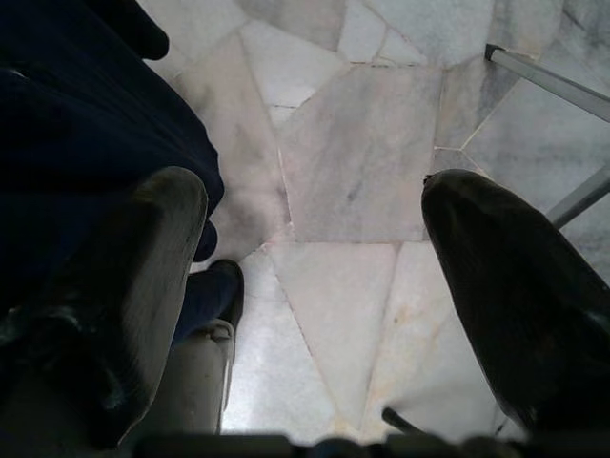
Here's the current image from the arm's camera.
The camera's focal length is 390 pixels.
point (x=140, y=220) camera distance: 6.8cm
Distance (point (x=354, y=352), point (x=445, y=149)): 37.6cm
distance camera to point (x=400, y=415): 65.2cm
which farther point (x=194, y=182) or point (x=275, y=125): point (x=275, y=125)
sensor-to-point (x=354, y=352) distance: 64.5cm
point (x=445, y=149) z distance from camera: 65.7cm
